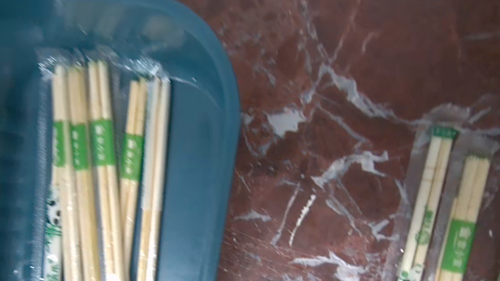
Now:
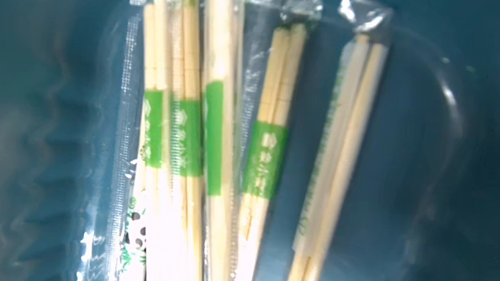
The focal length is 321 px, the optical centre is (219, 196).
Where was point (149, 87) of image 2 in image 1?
[57, 120]
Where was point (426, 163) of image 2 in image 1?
[212, 144]
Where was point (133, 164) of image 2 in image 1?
[48, 169]
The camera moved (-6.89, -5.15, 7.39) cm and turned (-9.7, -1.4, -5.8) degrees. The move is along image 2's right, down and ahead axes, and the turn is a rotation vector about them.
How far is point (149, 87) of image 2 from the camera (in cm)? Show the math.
Same point in image 1: (57, 120)
Lens distortion: small, but non-square pixels can throw off triangulation
Depth by eye: about 11.9 cm
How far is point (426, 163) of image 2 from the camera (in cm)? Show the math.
Same point in image 1: (212, 144)
Lens distortion: small
Without the rotation = (212, 144) rotated by (9.7, 1.4, 5.8) degrees = (228, 86)
Parallax in x = 228 - 426 = -198 px
Pixels from centre = 228 - 219 = 9 px
Depth = (focal length * move right - pixels from centre * move ahead) / parallax = (321 * (-6.89) - 9 * 7.39) / (-198) = (-2211.69 - 66.51) / (-198) = -2278.2 / (-198) = 11.5 cm
